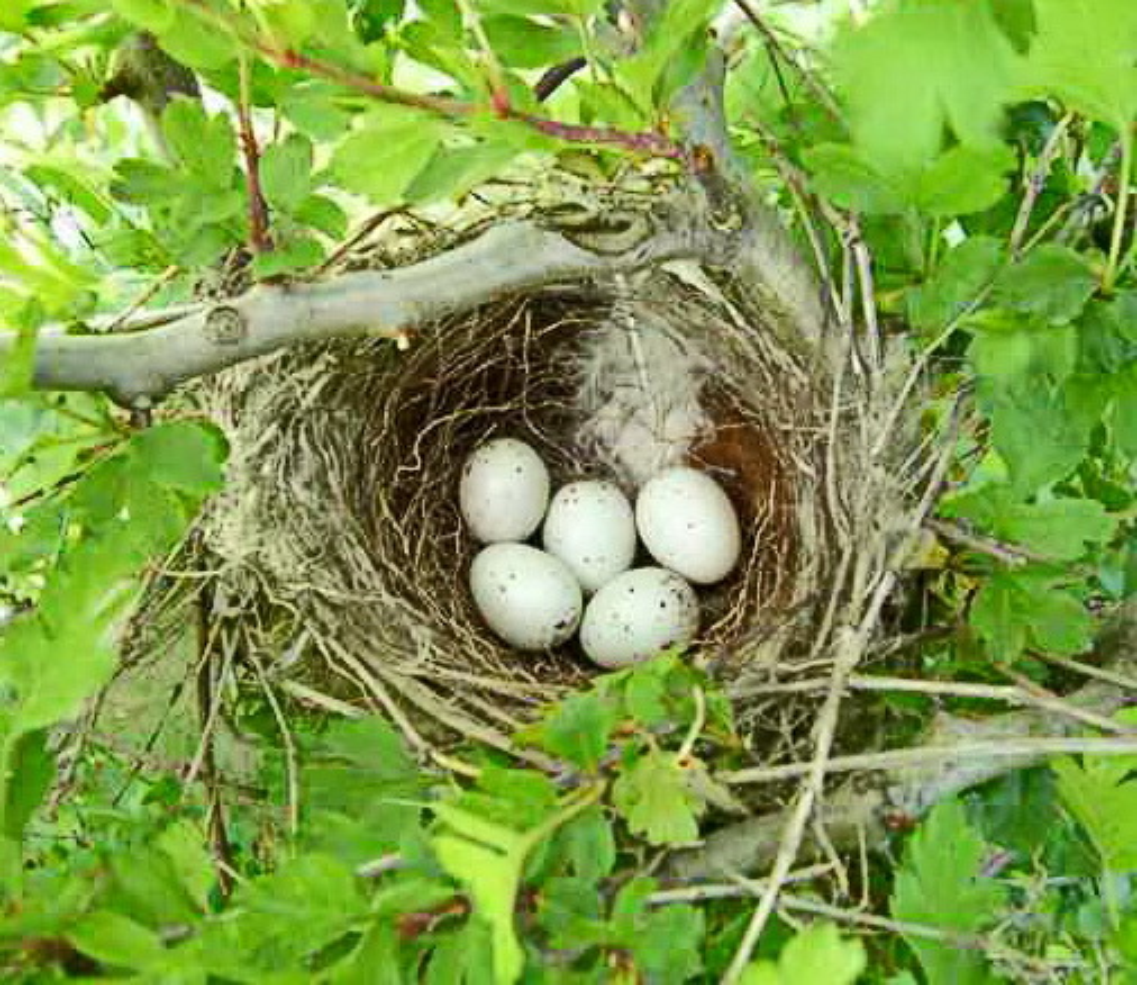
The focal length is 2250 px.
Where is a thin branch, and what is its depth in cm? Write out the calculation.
Pixel: (252, 165)
Edges: (241, 57), (261, 252)
Size in the image = √((261 - 241)² + (252 - 57)²) = 196 px
Physical size ≈ 3.0 cm
Depth = focal length · physical size / size in the image = 2250 · 3.0 / 196 = 34.4 cm
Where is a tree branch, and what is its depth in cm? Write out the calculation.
Pixel: (365, 300)
Edges: (34, 381), (729, 239)
Size in the image = √((729 - 34)² + (381 - 239)²) = 709 px
Physical size ≈ 10.9 cm
Depth = focal length · physical size / size in the image = 2250 · 10.9 / 709 = 34.6 cm
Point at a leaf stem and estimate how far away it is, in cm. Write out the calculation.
Pixel: (1120, 212)
Edges: (1108, 291), (1129, 127)
Size in the image = √((1129 - 1108)² + (291 - 127)²) = 165 px
Physical size ≈ 2.4 cm
Depth = focal length · physical size / size in the image = 2250 · 2.4 / 165 = 32.7 cm
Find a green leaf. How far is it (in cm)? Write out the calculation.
Pixel: (1037, 520)
Edges: (942, 504), (1113, 534)
Size in the image = √((1113 - 942)² + (534 - 504)²) = 174 px
Physical size ≈ 2.7 cm
Depth = focal length · physical size / size in the image = 2250 · 2.7 / 174 = 34.9 cm
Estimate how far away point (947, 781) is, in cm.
34.3
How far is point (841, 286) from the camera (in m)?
0.385
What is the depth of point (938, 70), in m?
0.236
